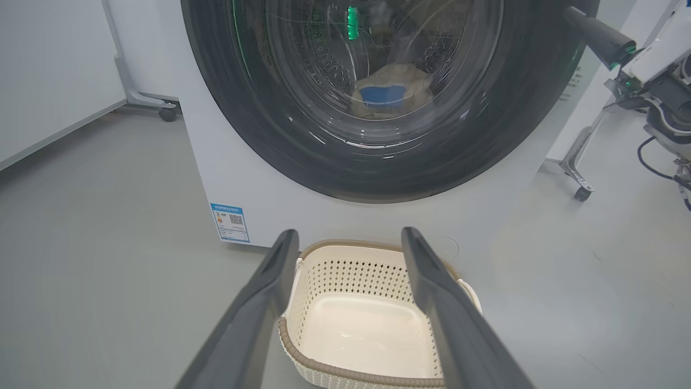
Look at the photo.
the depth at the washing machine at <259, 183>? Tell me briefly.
The washing machine at <259, 183> appears at a camera distance of 47.5 cm.
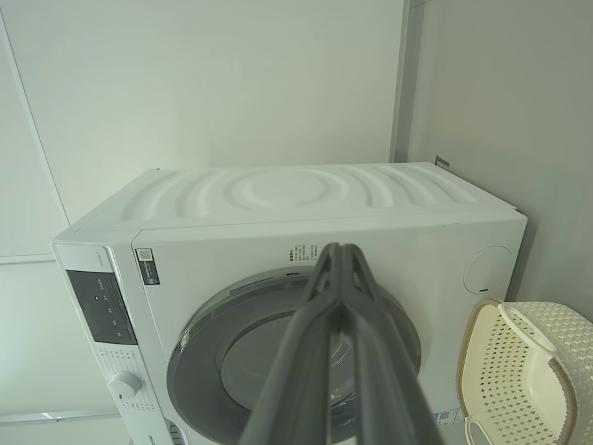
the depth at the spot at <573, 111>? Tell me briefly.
The spot at <573, 111> appears at a camera distance of 46.3 cm.
